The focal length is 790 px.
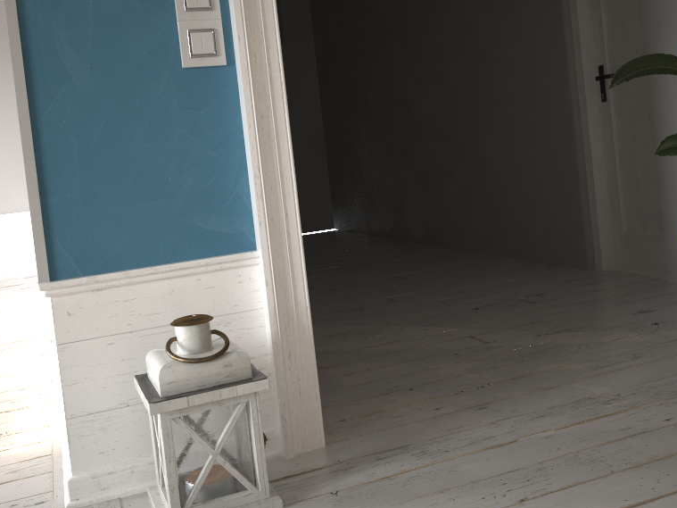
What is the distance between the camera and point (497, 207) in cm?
544

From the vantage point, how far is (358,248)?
268 inches

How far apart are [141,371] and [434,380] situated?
1.12 metres

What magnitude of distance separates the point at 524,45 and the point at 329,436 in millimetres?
3224

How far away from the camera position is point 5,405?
320 cm

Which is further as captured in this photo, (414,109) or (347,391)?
(414,109)

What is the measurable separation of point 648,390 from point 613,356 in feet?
1.31

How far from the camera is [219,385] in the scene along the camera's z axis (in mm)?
1940

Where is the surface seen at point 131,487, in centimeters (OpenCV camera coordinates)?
(-55, 62, 220)

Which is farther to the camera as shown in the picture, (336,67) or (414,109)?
(336,67)

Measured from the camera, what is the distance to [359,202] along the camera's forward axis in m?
7.87

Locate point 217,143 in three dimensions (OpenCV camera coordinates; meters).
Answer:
(-0.34, -0.31, 2.21)

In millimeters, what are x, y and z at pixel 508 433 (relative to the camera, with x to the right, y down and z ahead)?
(484, 505, 2291)

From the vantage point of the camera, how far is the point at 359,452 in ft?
7.53

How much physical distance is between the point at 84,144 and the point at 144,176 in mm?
176

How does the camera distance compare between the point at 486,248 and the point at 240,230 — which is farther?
the point at 486,248

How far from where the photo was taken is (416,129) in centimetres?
643

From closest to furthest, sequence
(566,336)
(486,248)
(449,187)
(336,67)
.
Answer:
1. (566,336)
2. (486,248)
3. (449,187)
4. (336,67)

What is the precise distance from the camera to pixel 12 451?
2664mm

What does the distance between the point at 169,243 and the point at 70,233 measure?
261 millimetres

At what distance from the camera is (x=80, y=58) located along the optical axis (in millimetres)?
2067

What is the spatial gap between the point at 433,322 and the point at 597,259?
1.37 meters

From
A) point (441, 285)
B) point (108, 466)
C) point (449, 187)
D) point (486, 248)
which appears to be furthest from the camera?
point (449, 187)
